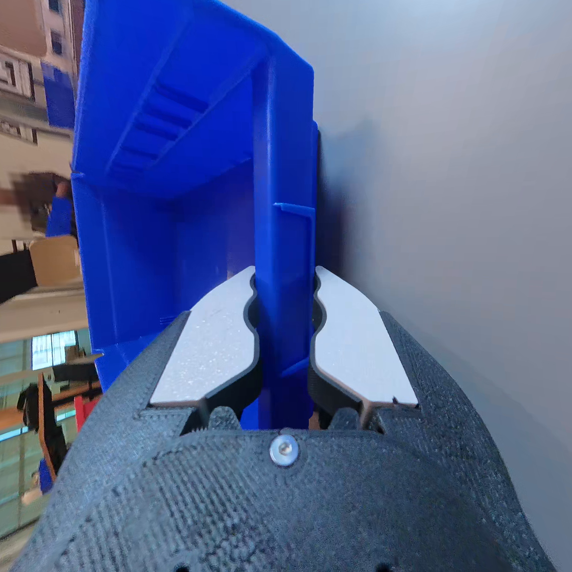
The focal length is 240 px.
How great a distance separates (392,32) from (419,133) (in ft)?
0.160

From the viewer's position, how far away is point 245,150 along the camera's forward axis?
0.554 feet

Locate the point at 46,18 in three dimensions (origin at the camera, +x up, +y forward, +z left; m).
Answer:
(1.169, 1.048, 1.048)

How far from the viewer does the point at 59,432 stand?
243.4 cm

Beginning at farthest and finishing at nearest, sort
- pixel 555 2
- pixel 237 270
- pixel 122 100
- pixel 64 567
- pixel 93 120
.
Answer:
pixel 237 270
pixel 93 120
pixel 122 100
pixel 555 2
pixel 64 567

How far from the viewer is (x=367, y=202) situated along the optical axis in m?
0.123

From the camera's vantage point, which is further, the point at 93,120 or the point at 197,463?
the point at 93,120

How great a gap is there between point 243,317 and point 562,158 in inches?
4.55

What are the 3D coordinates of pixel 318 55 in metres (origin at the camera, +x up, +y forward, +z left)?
(0.131, 0.136, -0.019)

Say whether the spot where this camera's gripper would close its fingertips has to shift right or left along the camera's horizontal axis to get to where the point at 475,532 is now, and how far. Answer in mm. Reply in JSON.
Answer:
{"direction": "right", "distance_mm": 32}

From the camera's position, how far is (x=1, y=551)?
3.703m

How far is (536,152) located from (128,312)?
1.262 ft

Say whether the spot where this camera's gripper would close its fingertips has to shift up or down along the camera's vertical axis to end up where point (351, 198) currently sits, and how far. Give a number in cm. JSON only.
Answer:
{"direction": "up", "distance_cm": 3.8}

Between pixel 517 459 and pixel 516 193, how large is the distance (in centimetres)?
9.7

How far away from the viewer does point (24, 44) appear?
3.268 feet

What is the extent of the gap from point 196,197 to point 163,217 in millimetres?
91

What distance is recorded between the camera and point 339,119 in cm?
13.1

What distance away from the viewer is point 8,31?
0.947 metres

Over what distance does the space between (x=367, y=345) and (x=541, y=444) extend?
72 mm

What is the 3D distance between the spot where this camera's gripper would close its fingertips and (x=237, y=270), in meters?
0.087

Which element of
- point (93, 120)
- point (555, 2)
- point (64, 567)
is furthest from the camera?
point (93, 120)

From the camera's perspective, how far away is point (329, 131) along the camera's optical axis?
136 mm

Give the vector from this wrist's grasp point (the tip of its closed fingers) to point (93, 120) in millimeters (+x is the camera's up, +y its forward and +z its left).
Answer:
(95, 7, 121)

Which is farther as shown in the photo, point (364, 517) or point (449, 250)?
point (449, 250)

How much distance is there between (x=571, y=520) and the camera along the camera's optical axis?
80mm

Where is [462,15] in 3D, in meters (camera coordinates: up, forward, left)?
(0.100, 0.089, -0.065)
